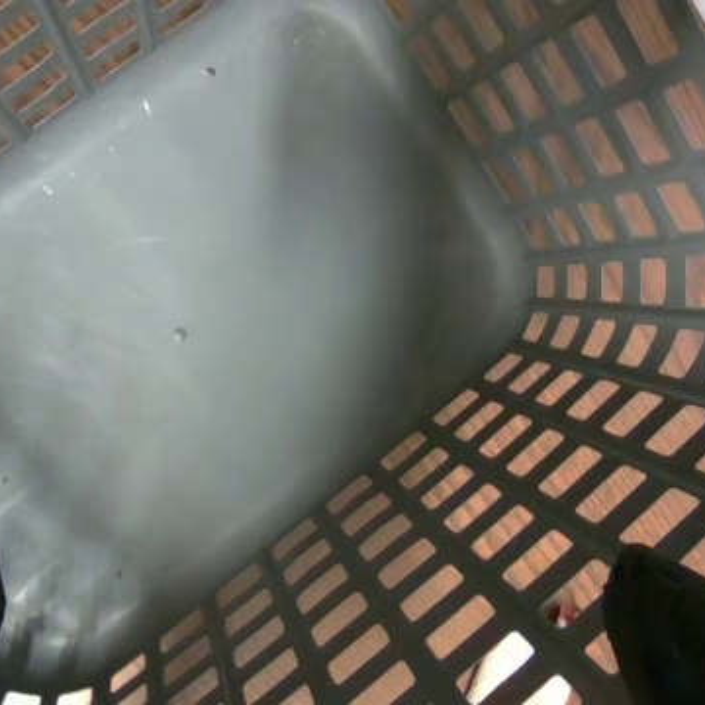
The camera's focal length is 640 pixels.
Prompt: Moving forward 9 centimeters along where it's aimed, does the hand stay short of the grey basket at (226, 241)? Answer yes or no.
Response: yes

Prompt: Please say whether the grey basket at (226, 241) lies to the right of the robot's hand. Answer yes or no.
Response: no

